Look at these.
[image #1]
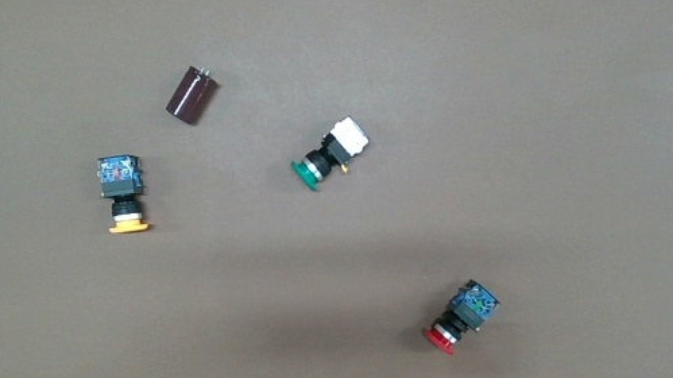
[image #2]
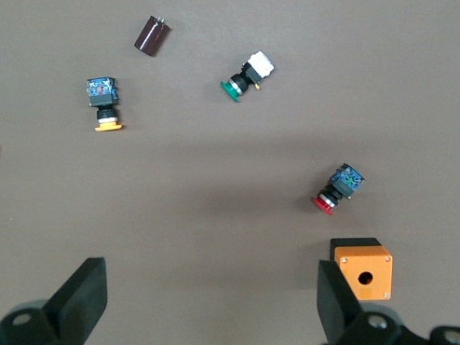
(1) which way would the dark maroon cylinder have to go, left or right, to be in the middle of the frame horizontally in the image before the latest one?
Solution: right
